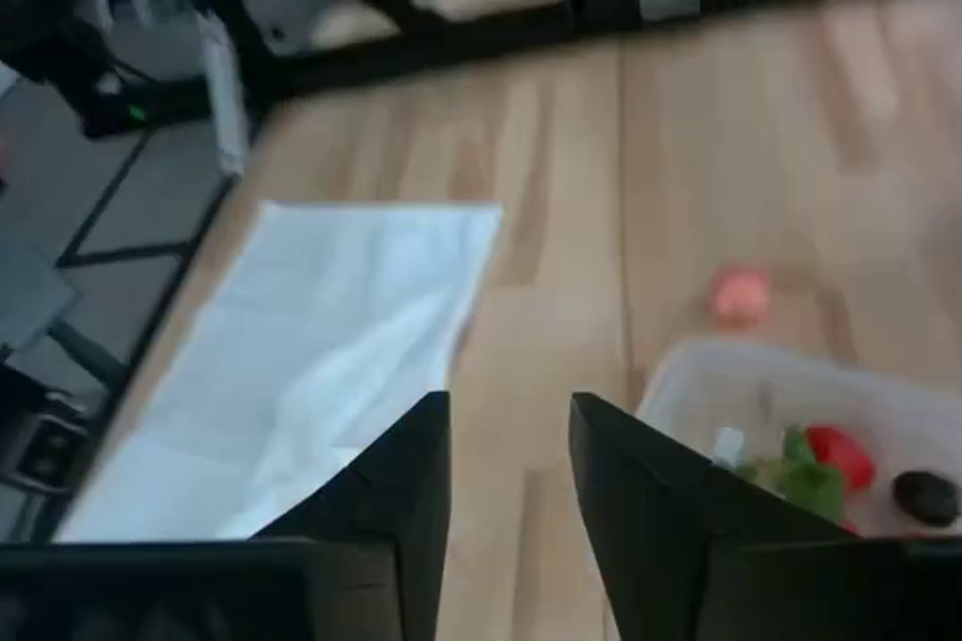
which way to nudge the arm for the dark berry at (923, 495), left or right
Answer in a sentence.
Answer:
To grasp the dark berry at (923, 495), the jaws have to slide right.
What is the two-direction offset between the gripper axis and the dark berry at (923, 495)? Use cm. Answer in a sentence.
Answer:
The in-plane displacement from the gripper axis to the dark berry at (923, 495) amounts to 18.4 cm right and 10.1 cm down.
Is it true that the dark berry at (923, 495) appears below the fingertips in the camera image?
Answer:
Yes.
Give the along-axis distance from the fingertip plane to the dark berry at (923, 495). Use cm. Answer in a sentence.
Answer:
In the gripper's forward direction, the gap from the tips to the dark berry at (923, 495) measures 10.8 cm.
